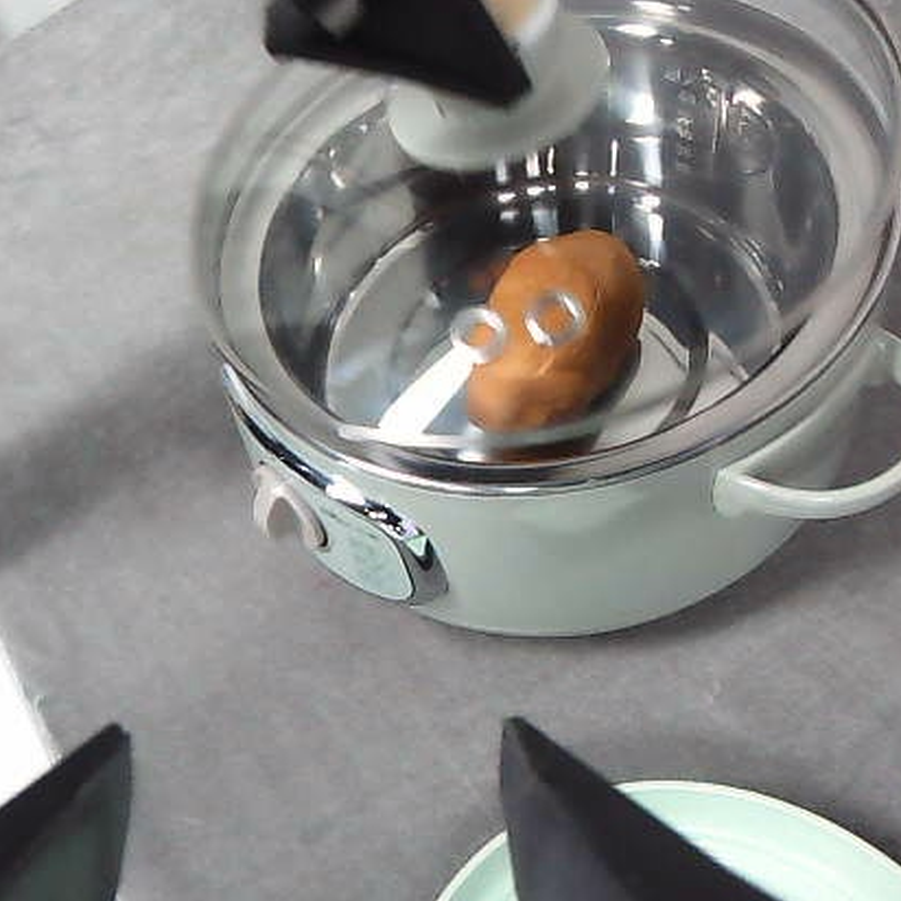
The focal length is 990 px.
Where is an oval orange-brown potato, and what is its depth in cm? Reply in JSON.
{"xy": [539, 388], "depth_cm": 36.8}
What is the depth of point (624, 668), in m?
0.402
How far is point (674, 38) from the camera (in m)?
0.384
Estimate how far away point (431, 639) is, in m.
0.428
